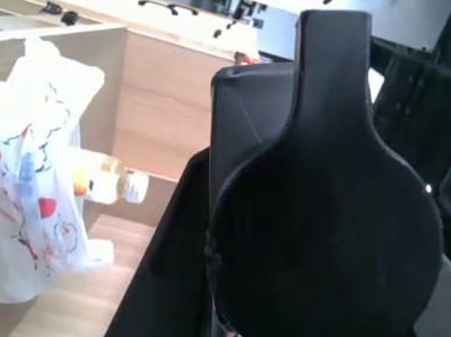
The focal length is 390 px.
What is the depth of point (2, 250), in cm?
47.6
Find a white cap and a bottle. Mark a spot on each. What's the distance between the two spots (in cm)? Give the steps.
White cap: pixel (136, 187), depth ~ 48.9 cm
Bottle: pixel (106, 183), depth ~ 47.4 cm
Gap in the image plane ~ 3.3 cm
Depth gap = 48.9 - 47.4 = 1.5 cm
Distance = sqrt(gap in the image plane**2 + depth gap**2) = sqrt(3.3**2 + 1.5**2) = 3.6 cm
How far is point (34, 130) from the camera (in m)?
0.381
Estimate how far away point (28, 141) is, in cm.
38.2
